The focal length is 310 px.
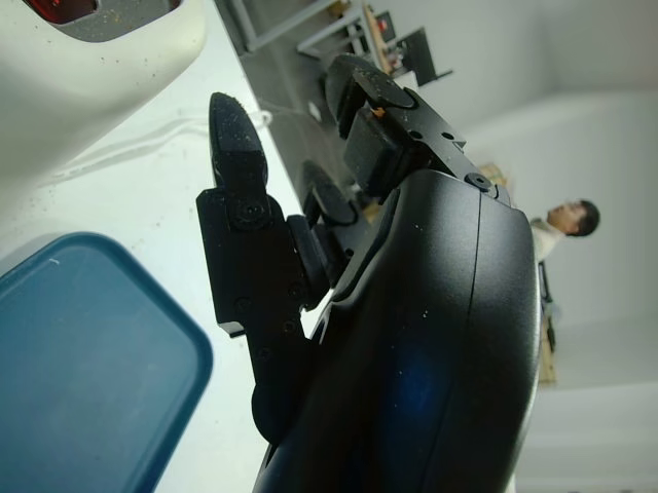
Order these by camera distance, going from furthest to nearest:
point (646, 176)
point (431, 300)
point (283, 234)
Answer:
point (646, 176) → point (283, 234) → point (431, 300)

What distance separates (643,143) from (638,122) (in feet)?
0.643

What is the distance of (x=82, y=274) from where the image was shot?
21.0 cm

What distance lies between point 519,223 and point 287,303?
6.1 cm

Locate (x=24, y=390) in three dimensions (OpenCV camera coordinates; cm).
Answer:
(-16.5, 8.4, 16.8)

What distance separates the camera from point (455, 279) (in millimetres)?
65

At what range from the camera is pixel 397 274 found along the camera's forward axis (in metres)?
0.065

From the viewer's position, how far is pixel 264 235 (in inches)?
3.18

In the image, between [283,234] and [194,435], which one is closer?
[283,234]

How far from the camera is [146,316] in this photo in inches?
9.53

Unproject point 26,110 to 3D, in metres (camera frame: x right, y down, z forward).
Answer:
(-0.075, -0.034, 0.077)

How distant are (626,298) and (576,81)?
2.245 meters

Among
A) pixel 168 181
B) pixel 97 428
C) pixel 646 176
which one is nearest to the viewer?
pixel 97 428

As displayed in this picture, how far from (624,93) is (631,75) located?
0.704 feet

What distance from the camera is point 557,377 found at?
10.740 feet

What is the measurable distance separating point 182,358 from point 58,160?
19.9cm

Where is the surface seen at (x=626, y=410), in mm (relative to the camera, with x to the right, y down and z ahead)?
(3163, 1736, 3033)

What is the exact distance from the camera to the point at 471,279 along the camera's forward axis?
66 millimetres

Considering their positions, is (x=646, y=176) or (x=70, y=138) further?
(x=646, y=176)

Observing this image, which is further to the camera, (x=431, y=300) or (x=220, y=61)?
(x=220, y=61)

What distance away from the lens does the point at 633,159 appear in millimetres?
2834

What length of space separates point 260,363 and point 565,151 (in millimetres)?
3934

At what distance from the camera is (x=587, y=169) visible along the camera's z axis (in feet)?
9.739
